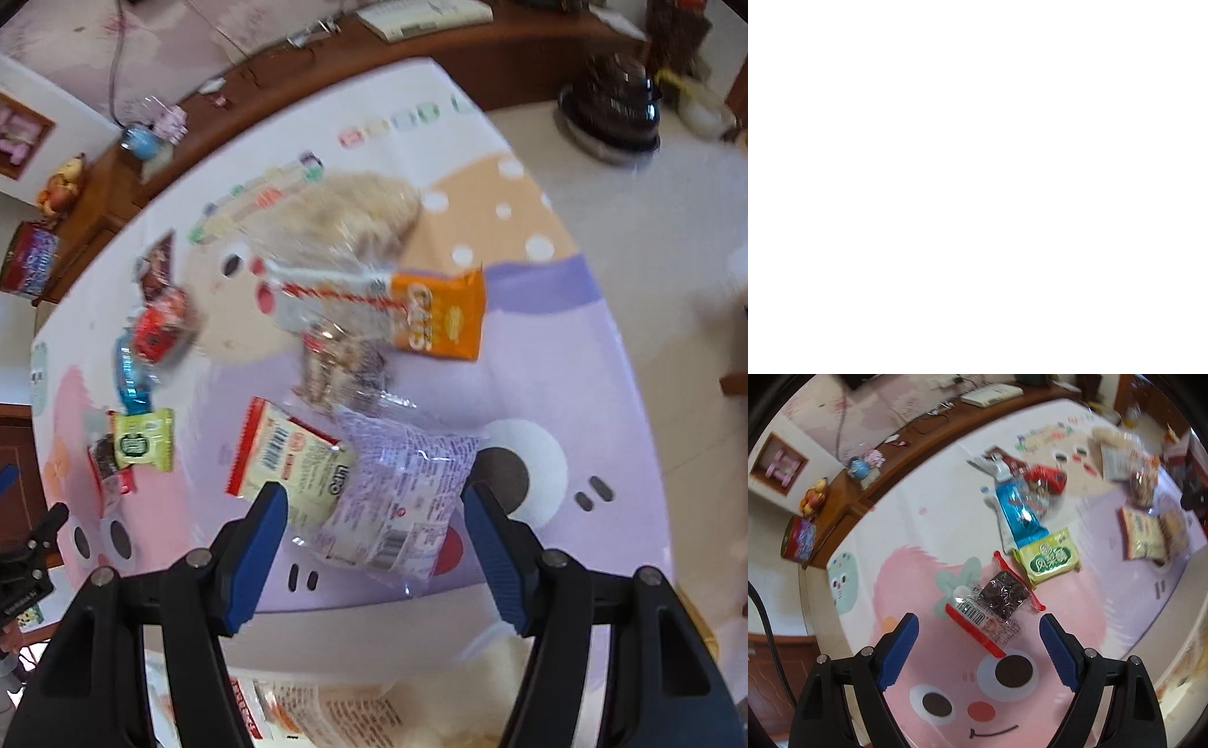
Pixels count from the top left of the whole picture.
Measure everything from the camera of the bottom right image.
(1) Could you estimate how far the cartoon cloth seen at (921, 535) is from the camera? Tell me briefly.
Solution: 22.1 centimeters.
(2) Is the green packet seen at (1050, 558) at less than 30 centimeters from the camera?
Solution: yes
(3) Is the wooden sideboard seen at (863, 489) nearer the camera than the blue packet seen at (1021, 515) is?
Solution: no
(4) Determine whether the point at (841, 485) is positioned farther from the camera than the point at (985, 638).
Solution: yes
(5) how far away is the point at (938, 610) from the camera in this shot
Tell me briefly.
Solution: 19.6 centimeters.
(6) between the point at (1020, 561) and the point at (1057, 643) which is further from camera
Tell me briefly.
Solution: It would be the point at (1020, 561).
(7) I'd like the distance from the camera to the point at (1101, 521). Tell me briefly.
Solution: About 17.0 centimeters from the camera.
